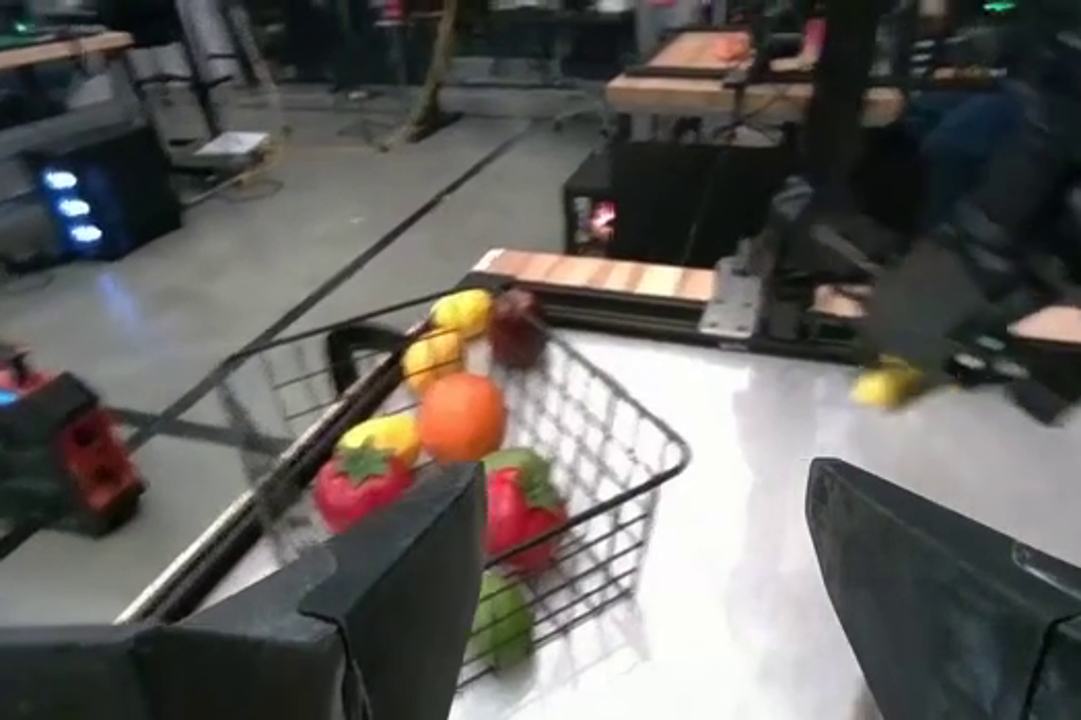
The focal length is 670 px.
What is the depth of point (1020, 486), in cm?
52.7
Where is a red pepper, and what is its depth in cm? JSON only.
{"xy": [365, 476], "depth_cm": 45.8}
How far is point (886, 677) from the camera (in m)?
0.085
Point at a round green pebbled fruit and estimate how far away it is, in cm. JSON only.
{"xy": [503, 618], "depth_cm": 38.4}
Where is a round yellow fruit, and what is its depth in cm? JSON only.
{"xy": [435, 356], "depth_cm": 64.9}
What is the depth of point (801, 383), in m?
0.648
